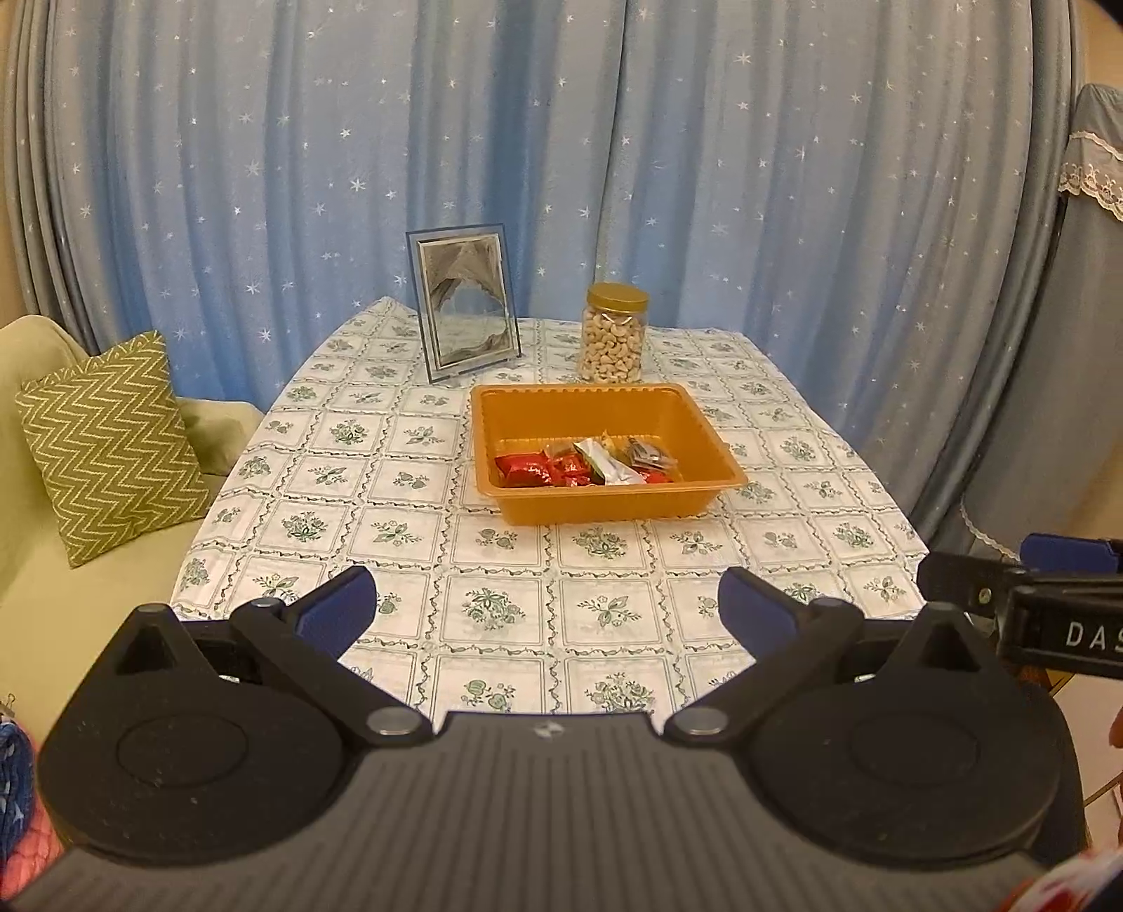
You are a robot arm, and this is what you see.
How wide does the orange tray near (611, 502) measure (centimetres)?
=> That'd be about 27.1 cm.
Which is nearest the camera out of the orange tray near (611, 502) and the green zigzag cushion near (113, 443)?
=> The orange tray is the nearer one.
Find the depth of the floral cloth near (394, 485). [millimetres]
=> Roughly 557 mm from the viewpoint.
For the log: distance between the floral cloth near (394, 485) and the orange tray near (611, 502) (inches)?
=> About 9.3 in.
